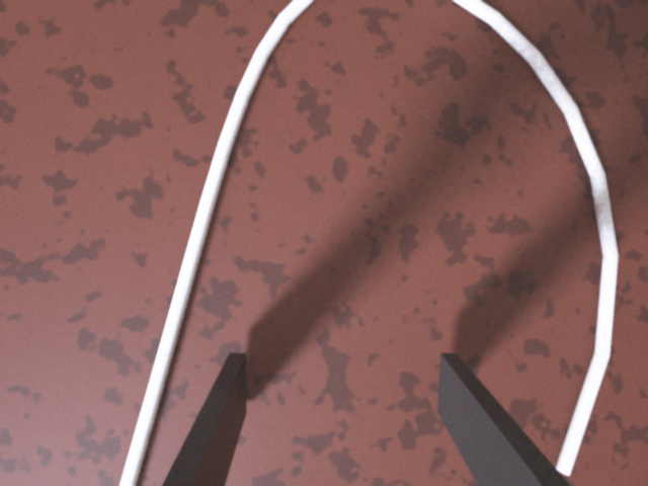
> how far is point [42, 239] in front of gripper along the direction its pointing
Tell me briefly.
0.7 centimetres or so.
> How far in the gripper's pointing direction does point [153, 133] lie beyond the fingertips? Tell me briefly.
1.6 centimetres in the pointing direction.
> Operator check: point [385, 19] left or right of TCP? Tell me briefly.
Right, judging by the image.
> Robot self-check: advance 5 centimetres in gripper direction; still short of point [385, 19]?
No.
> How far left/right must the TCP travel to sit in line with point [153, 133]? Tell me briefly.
It comes to 6.2 centimetres to the left.
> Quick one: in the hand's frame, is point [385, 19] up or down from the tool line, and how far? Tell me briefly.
I'd say 12.0 centimetres up.
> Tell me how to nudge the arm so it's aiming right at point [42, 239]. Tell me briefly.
9.5 centimetres to the left and 4.5 centimetres up should do it.
